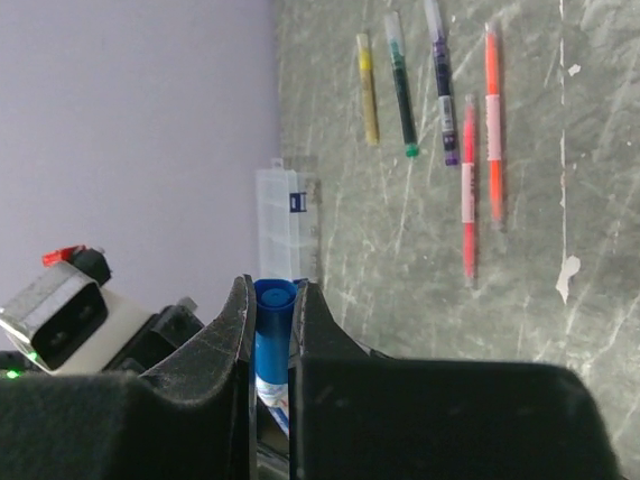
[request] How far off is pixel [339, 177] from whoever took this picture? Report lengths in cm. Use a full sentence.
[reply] By my estimate, pixel [339, 177] is 60.2 cm from the camera.
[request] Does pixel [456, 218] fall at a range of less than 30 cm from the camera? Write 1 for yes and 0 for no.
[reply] 0
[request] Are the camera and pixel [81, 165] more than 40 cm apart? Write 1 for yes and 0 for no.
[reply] 1
